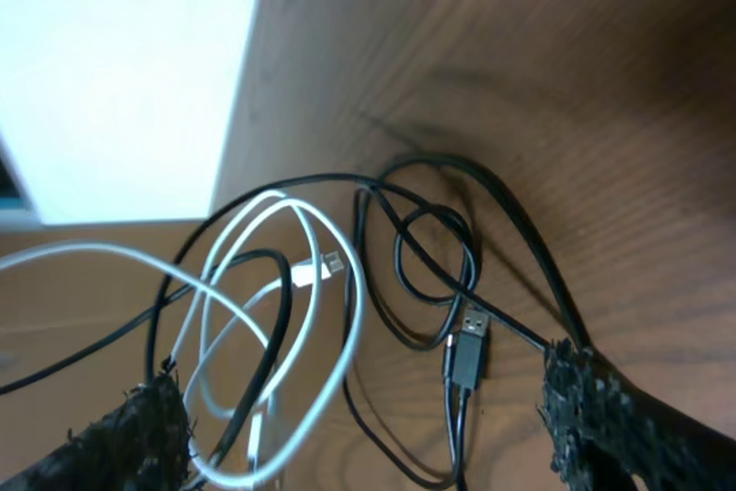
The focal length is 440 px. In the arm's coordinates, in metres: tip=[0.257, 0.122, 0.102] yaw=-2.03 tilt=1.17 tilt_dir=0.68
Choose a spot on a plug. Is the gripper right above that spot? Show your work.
Plug: pixel (469, 359)
Spot straight below the gripper: (665, 348)
Error right in the picture ~ -0.088 m
Error up in the picture ~ -0.027 m
Picture right, in the arm's axes = (cos(yaw), sin(yaw)) = (cos(-2.03), sin(-2.03)) = (-0.443, -0.896)
Picture up, in the arm's axes = (-sin(yaw), cos(yaw)) = (0.896, -0.443)
Move = error right * picture right + error up * picture up = -0.088 * (-0.443, -0.896) + (-0.027) * (0.896, -0.443) = (0.015, 0.091) m
Target = tip + move = (0.257, 0.122) + (0.015, 0.091) = (0.272, 0.213) m
Distance to move = sqrt(0.015**2 + 0.091**2) = 0.092 m
Lined up (within 0.02 m)? 0.092 >= 0.02, so no
